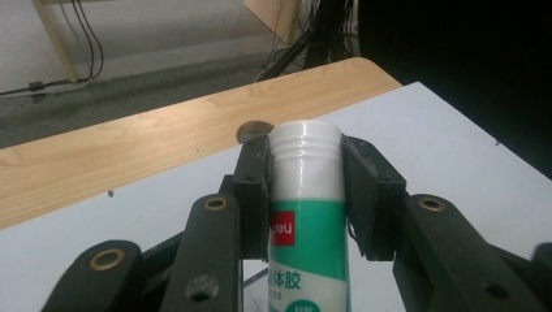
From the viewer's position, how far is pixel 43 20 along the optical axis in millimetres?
1091

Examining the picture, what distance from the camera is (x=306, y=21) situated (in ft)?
5.27

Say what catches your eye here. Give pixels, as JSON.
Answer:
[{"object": "uncapped glue stick", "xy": [309, 215]}]

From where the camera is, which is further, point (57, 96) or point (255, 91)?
point (57, 96)

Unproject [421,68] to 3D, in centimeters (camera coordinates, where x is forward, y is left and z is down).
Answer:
(101.9, -52.6, -31.9)

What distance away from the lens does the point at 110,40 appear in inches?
59.64

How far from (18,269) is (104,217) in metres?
0.06

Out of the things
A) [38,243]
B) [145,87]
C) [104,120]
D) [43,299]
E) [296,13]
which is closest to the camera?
[43,299]

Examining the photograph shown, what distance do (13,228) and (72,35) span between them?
5.046ft

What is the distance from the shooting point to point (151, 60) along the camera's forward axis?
4.787ft

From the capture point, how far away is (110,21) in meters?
1.64

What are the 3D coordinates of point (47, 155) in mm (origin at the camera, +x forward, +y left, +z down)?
(261, 213, -1)

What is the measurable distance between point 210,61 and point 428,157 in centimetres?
142.3

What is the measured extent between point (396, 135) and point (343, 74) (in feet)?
0.47

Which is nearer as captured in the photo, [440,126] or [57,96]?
[440,126]

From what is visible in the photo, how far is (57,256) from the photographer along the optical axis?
190 millimetres

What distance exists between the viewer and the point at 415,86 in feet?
1.27

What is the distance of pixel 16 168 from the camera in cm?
24.9
